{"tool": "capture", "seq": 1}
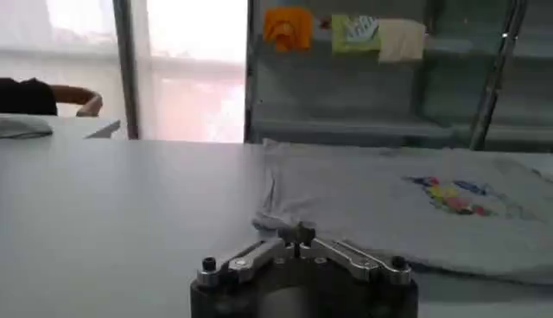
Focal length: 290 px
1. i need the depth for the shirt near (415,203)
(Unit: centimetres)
42.8 cm
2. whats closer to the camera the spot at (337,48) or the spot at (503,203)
the spot at (503,203)
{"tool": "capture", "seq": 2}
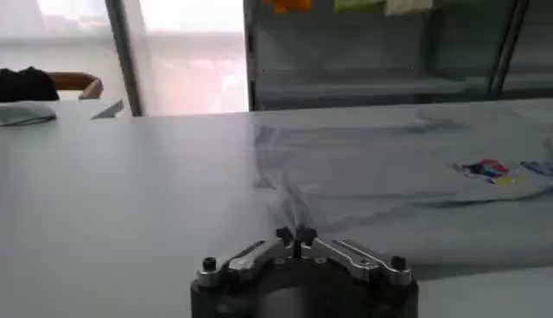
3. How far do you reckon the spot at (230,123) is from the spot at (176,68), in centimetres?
125.6 cm
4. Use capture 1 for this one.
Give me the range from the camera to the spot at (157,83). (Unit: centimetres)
165.7 cm
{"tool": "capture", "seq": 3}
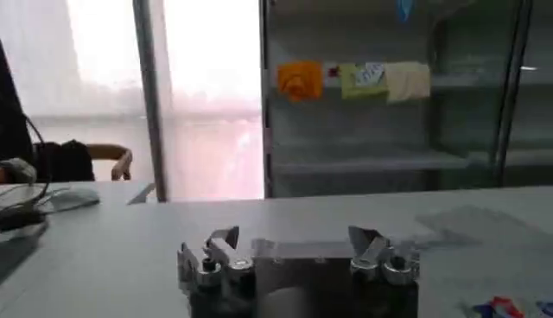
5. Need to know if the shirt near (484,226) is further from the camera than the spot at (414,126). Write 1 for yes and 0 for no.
0
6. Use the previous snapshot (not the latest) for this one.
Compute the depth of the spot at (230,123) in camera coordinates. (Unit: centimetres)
55.6 cm
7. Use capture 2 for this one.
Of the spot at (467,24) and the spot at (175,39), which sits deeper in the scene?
the spot at (175,39)
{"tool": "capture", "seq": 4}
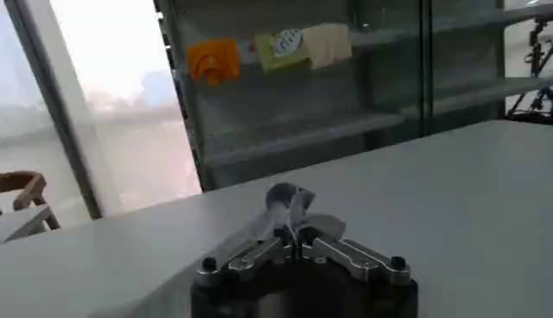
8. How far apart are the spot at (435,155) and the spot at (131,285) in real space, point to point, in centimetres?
59.0 cm
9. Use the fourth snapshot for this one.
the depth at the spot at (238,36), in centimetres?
141.4 cm
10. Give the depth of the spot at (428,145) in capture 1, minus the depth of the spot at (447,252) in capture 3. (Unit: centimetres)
98.8 cm
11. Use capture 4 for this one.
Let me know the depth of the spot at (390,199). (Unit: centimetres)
45.3 cm
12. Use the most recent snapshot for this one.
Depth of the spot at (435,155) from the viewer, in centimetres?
58.9 cm
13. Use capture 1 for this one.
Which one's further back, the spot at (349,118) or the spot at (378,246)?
the spot at (349,118)
